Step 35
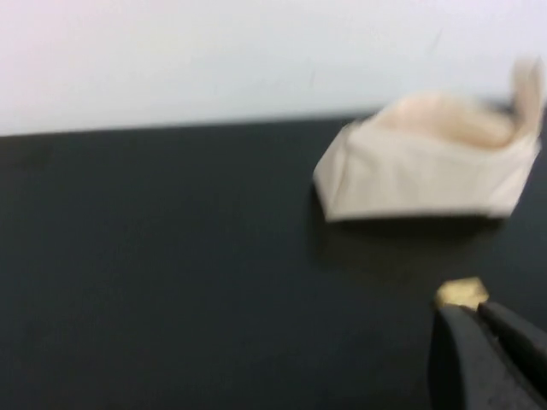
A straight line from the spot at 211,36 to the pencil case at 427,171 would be twenty-five centimetres long.
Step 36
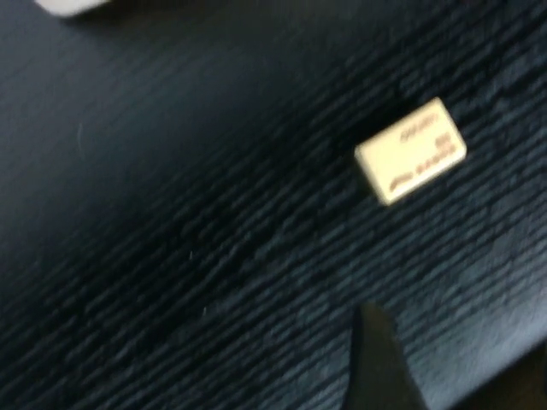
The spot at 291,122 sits twenty centimetres from the camera.
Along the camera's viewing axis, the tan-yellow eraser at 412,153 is nineteen centimetres out.
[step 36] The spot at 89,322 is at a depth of twenty-one centimetres.
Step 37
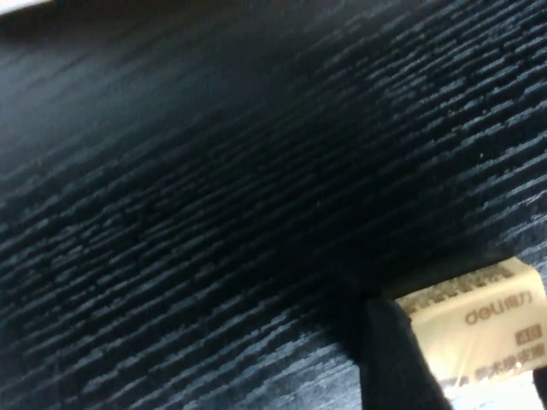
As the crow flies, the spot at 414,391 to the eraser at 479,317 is four centimetres.
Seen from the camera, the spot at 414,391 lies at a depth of eight centimetres.
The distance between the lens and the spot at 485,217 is eleven centimetres.
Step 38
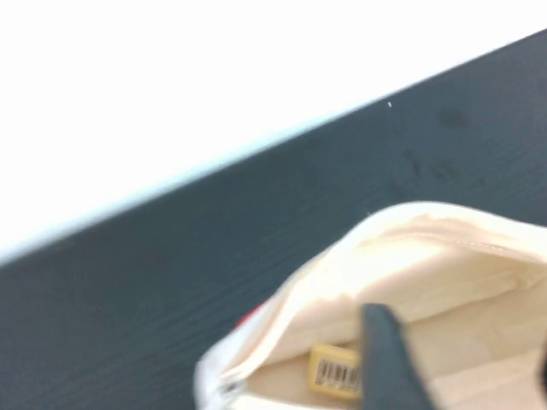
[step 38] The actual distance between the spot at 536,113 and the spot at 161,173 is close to twenty-eight centimetres.
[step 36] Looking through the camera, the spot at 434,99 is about twenty-one centimetres away.
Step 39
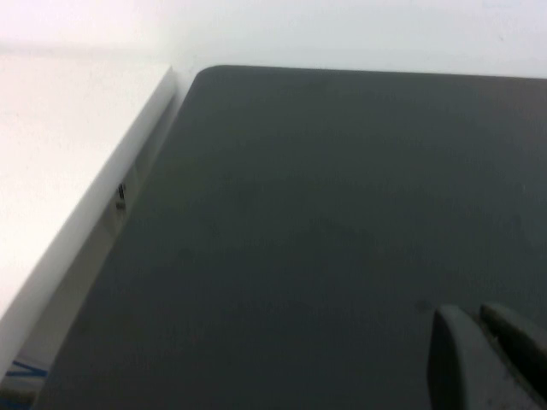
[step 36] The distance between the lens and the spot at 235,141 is twenty centimetres.
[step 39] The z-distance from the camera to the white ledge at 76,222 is thirty-nine centimetres.
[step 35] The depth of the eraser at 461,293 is forty-five centimetres.
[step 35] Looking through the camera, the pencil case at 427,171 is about forty-six centimetres away.
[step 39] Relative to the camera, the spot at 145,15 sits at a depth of fifty-six centimetres.
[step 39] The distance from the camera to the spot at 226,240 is thirty-six centimetres.
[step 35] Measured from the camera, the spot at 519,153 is forty-six centimetres away.
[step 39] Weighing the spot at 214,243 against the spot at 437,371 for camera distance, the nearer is the spot at 437,371.
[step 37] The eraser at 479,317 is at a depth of ten centimetres.
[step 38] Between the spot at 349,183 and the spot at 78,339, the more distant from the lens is the spot at 349,183.
